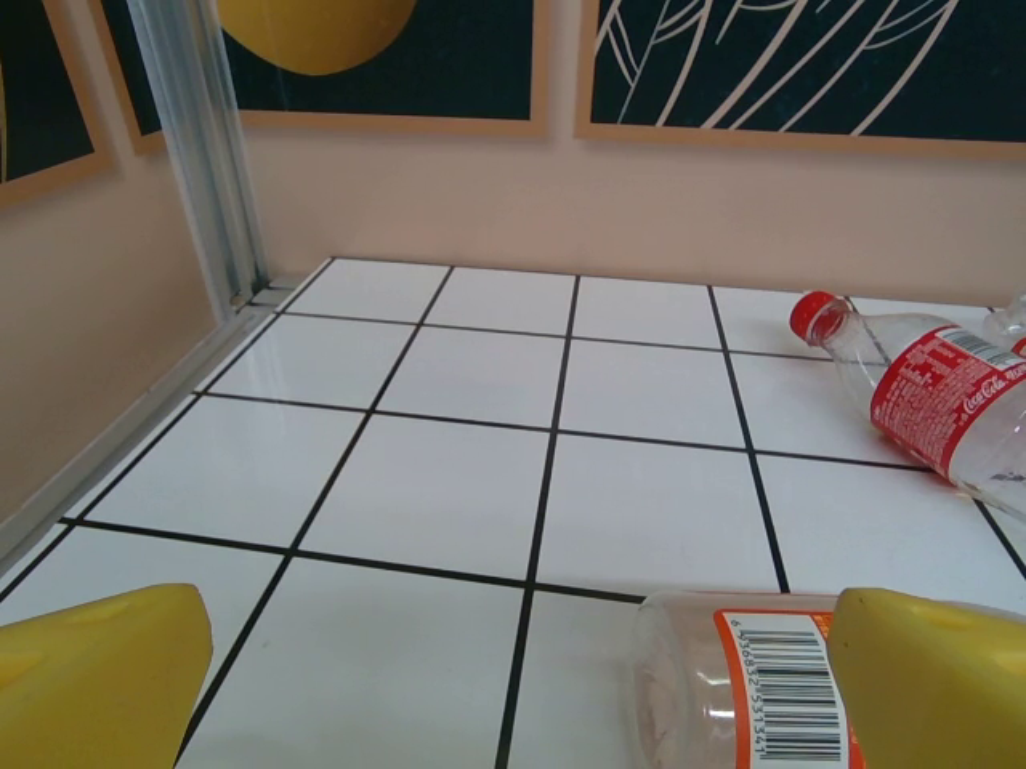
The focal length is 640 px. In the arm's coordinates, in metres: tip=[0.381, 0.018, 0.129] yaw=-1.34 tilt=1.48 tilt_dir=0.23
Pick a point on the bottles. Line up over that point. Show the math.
Bottles: pixel (946, 401)
Spot straight below the gripper: below the image
Offset right in the image ≈ 0.191 m
Offset up in the image ≈ 0.172 m
Image right, in the arm's axes = (cos(yaw), sin(yaw)) = (cos(-1.34), sin(-1.34)) = (0.229, -0.973)
Image up, in the arm's axes = (-sin(yaw), cos(yaw)) = (0.973, 0.229)
Move = offset right * image right + offset up * image up = 0.191 * (0.229, -0.973) + 0.172 * (0.973, 0.229) = (0.211, -0.146) m
Goal = tip + move = (0.381, 0.018) + (0.211, -0.146) = (0.592, -0.128) m
Distance to move = sqrt(0.211^2 + (-0.146)^2) = 0.257 m
Lined up already (within 0.02 m)? 0.257 >= 0.02, so no
